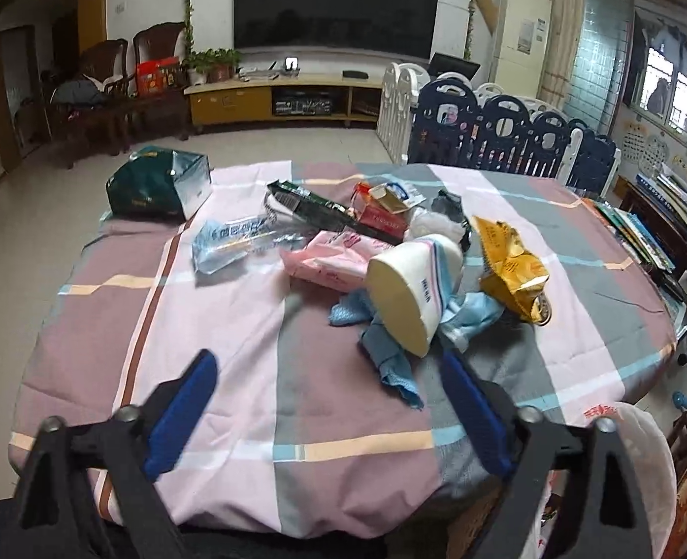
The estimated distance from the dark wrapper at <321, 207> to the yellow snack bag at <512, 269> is 223 mm.
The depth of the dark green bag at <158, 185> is 345 mm.
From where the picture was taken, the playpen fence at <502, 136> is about 1426 mm away.
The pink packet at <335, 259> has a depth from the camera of 281 mm.
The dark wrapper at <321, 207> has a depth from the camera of 347 mm.
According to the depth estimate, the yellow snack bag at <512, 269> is 266 mm from the camera.
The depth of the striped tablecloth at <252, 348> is 250 mm.
